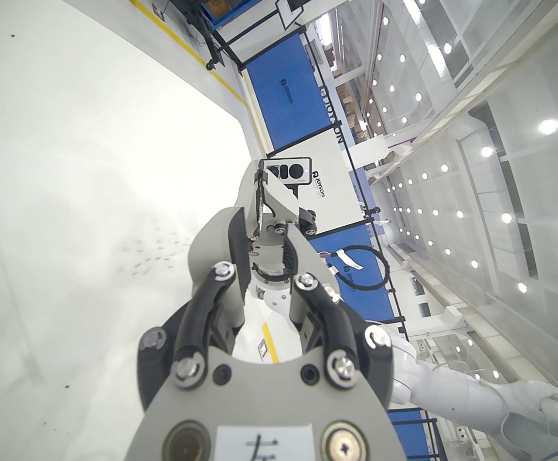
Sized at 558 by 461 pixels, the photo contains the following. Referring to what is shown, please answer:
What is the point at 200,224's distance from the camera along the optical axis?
0.380 meters

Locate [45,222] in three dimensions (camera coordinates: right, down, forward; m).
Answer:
(-0.207, -0.007, 0.178)

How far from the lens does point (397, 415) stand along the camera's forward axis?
2.521m

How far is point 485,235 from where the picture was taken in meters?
4.935

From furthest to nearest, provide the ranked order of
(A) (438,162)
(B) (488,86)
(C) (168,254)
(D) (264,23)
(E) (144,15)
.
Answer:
(A) (438,162) > (B) (488,86) > (D) (264,23) > (E) (144,15) > (C) (168,254)

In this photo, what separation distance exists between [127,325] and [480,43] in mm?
7081

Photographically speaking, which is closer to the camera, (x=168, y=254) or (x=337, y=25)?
(x=168, y=254)

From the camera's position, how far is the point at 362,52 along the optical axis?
20.691 ft

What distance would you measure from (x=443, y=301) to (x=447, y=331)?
78.9 cm

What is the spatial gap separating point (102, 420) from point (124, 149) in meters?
0.306

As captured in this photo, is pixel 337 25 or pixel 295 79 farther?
pixel 337 25

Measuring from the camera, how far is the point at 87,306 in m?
0.194

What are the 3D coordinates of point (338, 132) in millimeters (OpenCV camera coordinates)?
(913, -1320, 2773)

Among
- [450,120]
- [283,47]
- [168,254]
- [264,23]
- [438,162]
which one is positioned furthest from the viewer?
[438,162]

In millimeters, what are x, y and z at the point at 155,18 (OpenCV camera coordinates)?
(-912, -1662, 1497)

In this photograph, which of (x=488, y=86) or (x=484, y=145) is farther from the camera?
(x=484, y=145)

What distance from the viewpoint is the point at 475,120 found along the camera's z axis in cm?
460.9

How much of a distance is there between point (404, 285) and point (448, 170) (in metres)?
3.555

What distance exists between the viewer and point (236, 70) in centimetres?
289.0

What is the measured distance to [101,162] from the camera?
0.239 m

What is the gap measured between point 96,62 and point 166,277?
12.13 inches

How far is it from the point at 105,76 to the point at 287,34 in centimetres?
342.6

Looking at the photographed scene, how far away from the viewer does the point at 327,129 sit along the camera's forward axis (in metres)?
2.776
